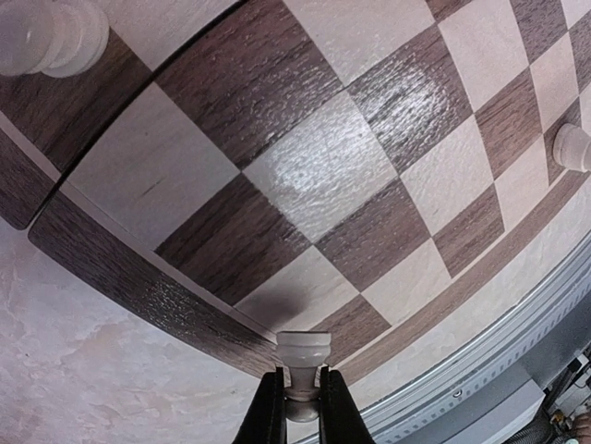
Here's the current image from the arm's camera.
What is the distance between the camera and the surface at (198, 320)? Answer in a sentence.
The surface at (198, 320) sits about 9.4 centimeters away.
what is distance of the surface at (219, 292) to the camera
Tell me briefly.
Maybe 9.0 centimeters.
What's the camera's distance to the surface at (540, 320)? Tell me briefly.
24.5 centimeters, roughly.
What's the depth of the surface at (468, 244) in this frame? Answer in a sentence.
I'd say 11.2 centimeters.
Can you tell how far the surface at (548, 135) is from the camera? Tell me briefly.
Estimated at 9.7 centimeters.
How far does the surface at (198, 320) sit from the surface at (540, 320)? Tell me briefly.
~31.4 centimeters
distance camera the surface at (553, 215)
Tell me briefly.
About 12.5 centimeters from the camera.
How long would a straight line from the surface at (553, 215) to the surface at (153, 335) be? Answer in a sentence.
The distance is about 19.4 centimeters.
